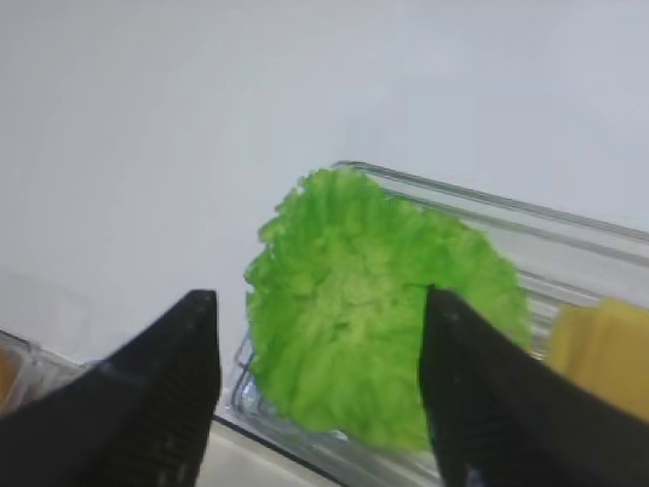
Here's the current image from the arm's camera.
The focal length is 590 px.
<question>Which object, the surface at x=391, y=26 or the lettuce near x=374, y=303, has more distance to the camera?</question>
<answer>The more distant is the surface at x=391, y=26.</answer>
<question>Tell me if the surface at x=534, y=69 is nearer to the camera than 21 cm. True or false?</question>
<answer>false</answer>
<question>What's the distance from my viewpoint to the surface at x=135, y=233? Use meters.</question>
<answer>It's about 0.436 m away.</answer>
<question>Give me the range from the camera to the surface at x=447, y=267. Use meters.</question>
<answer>The surface at x=447, y=267 sits about 0.293 m away.</answer>
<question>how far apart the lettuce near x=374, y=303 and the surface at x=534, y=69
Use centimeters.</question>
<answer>Just about 18.8 cm.</answer>
